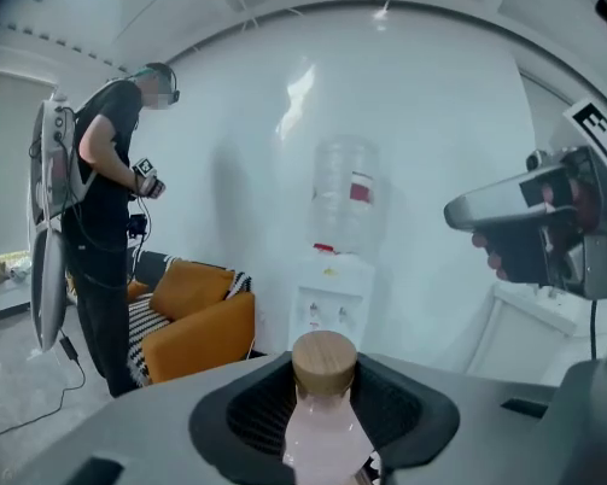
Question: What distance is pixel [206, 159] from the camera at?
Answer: around 120.5 cm

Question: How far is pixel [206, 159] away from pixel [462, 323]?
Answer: around 193.8 cm

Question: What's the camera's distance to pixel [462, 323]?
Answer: around 71.7 cm

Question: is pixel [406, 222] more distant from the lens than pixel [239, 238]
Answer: no

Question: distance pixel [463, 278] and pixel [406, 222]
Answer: around 43.7 cm

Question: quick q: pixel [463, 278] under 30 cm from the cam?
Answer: no

